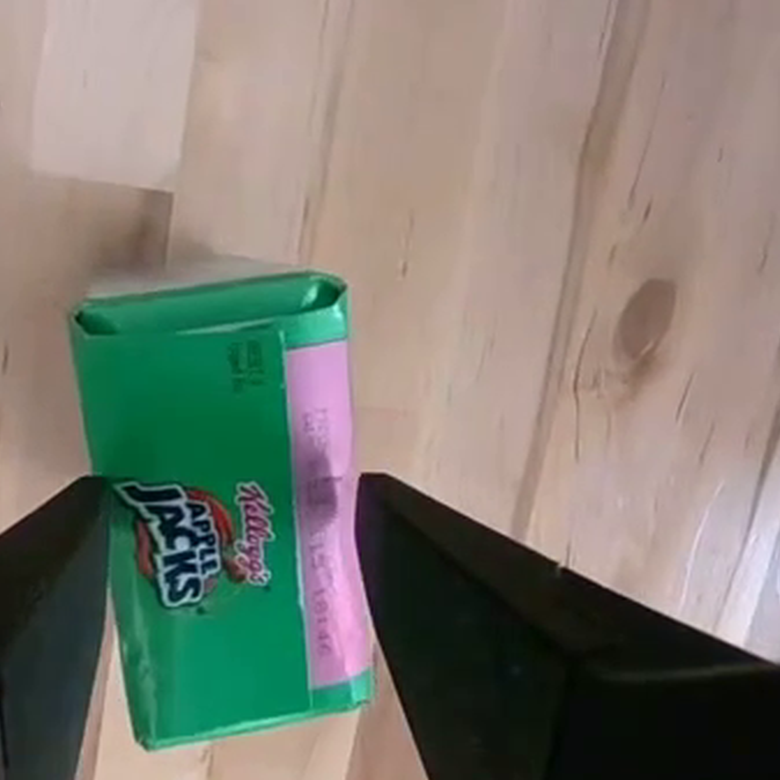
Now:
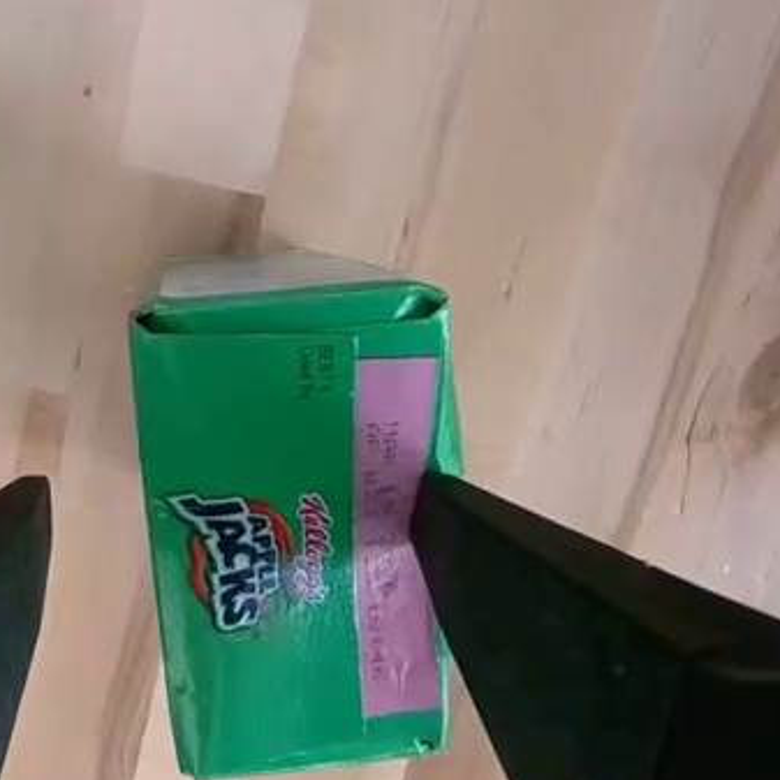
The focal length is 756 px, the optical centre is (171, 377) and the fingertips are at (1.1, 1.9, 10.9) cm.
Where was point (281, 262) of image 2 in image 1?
[192, 259]
